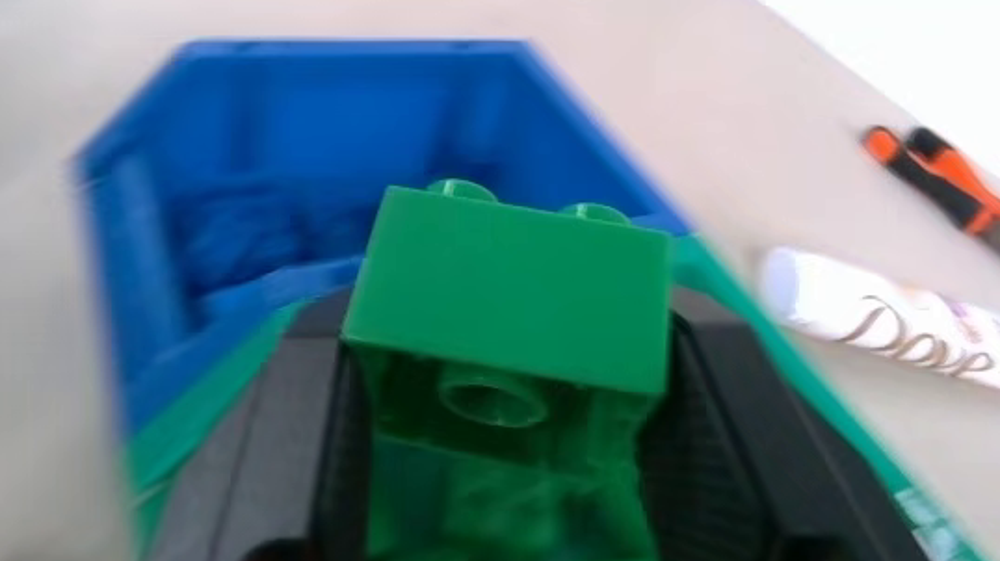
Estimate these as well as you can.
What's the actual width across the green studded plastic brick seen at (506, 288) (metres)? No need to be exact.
That'd be about 0.03 m.
